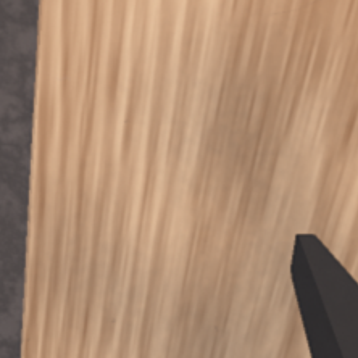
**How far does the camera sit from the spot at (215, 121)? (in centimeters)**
~41.4 cm

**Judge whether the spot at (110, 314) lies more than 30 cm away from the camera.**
Yes

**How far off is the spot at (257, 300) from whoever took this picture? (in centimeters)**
~47.9 cm

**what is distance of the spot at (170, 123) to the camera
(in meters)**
~0.418 m

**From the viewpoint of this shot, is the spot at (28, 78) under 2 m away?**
Yes

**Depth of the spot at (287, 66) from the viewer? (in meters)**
~0.391 m

